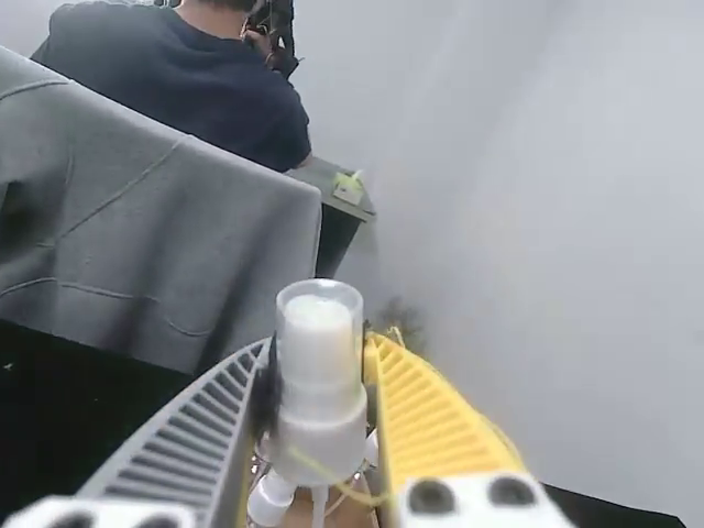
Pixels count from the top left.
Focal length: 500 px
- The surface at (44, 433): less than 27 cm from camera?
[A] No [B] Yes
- A
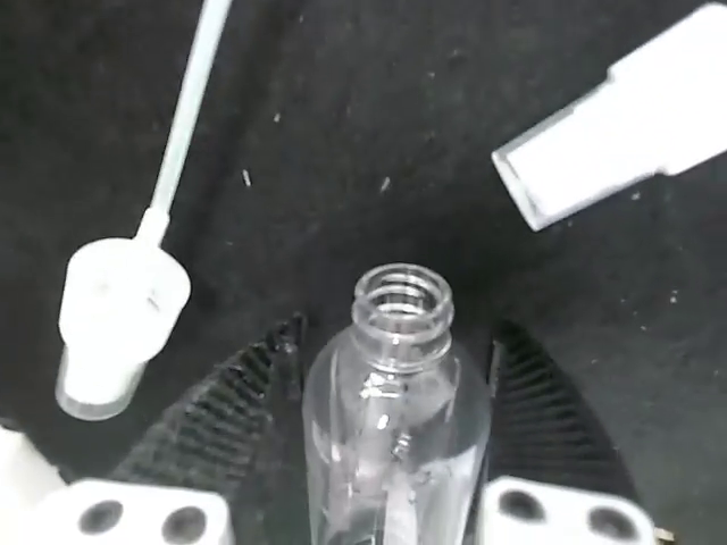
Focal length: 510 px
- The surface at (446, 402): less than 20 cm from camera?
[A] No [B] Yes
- B
